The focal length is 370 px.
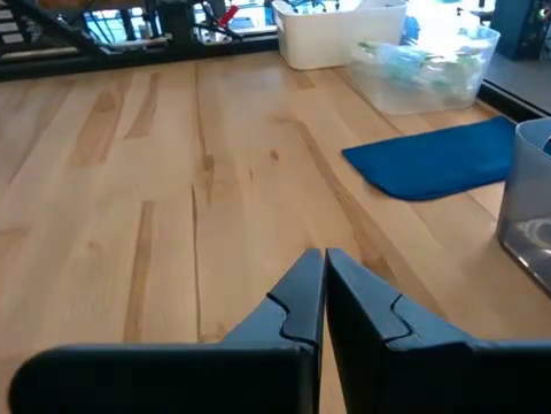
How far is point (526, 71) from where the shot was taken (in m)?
2.734

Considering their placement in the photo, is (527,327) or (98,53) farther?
(98,53)

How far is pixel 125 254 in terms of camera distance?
28.4 cm

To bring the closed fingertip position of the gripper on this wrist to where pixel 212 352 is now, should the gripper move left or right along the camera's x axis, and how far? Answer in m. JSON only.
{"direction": "left", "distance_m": 0.022}

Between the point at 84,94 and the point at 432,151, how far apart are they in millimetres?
492

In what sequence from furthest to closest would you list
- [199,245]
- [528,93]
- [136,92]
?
[528,93] > [136,92] > [199,245]

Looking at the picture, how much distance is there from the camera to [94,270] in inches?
10.78

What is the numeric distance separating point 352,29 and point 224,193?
36.2 centimetres

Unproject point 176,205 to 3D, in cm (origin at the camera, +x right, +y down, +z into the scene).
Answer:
(-8.5, -0.2, 32.8)

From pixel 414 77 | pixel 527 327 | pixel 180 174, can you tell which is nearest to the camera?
pixel 527 327

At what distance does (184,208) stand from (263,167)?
0.088 m

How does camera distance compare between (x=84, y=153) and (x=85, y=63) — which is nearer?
(x=84, y=153)

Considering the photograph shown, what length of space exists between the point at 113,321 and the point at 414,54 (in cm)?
37.1

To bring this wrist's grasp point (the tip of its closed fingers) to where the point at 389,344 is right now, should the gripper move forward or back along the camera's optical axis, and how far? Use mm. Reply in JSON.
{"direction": "back", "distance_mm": 50}

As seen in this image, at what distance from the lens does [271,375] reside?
0.115 feet

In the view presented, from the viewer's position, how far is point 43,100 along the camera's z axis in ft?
1.807

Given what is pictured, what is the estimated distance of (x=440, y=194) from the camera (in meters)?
0.311

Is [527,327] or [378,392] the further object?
[527,327]

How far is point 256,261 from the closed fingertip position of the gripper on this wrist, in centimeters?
16.4

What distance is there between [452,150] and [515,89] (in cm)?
272.9

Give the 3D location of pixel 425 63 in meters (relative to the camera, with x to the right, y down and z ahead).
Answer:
(0.162, -0.155, 0.394)

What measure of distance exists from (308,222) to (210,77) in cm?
37.8

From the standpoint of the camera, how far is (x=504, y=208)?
25.3 cm

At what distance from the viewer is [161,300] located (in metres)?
0.248

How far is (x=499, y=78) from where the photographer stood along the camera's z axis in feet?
8.792

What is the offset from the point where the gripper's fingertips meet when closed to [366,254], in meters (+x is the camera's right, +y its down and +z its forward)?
(0.049, 0.016, 0.156)

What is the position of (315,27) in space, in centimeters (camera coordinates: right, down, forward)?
(5.8, -26.0, 53.6)
